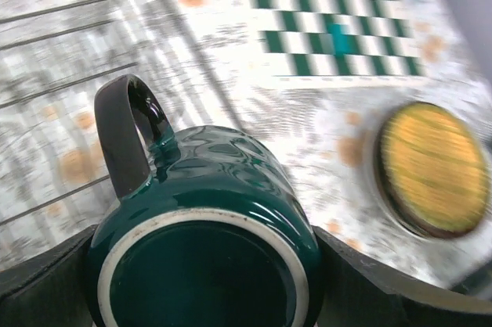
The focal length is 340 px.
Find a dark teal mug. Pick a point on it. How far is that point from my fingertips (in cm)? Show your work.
Where the fingertips would meet: pixel (205, 233), depth ≈ 14.9 cm
Dark teal mug: pixel (203, 282), depth ≈ 10.3 cm
Ahead = object depth − fingertip depth = 10.3 − 14.9 = -4.6 cm
Right of the fingertips ≈ 0.0 cm
Down from the fingertips ≈ 0.9 cm
Straight-line distance = √(ahead² + right² + down²) = √((-4.6)² + 0.0² + 0.9²) = 4.7 cm
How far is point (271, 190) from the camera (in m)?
0.107
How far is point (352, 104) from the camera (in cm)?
50.7
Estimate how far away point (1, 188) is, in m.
0.337
